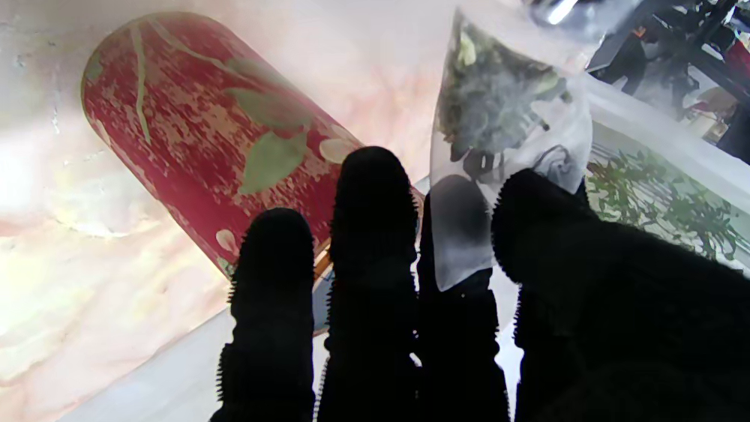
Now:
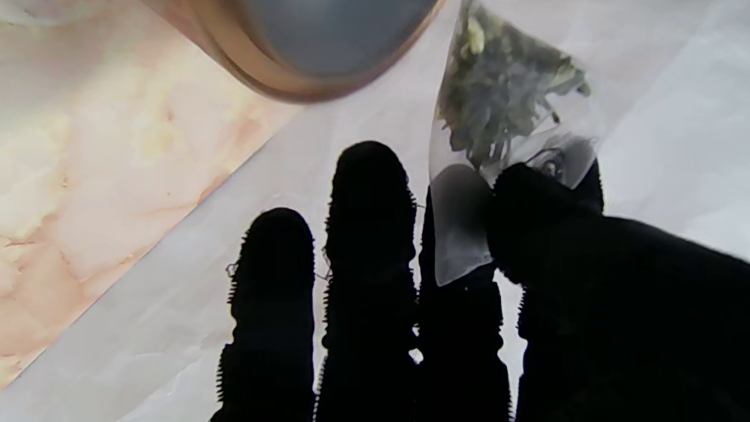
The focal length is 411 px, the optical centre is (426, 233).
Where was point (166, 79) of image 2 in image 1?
[173, 266]
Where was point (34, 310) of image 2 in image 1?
out of view
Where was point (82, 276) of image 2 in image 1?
[28, 417]
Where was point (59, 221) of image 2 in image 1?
[41, 367]
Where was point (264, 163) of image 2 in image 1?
[219, 325]
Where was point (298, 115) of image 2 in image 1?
hidden
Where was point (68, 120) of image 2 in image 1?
[94, 293]
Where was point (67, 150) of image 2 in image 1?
[80, 313]
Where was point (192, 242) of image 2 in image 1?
[138, 392]
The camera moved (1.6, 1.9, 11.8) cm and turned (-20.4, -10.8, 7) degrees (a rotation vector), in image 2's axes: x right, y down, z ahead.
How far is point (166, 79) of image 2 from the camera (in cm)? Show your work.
Same point in image 1: (173, 266)
Lens distortion: small
With the camera's turn undone = (173, 266) rotated by (20.4, 10.8, -7) degrees = (263, 145)
Parallax in x = 263 - 166 = 97 px
Pixels from centre = 263 - 426 = -163 px
Depth = (focal length · move right - pixels from centre · move ahead) / parallax = (411 · 1.6 - (-163) · 11.8) / 97 = (657.6 - (-1923.4)) / 97 = 2581 / 97 = 26.6 cm
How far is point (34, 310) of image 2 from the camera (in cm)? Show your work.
Same point in image 1: out of view, so can't triangulate
Depth ≈ 29.1 cm
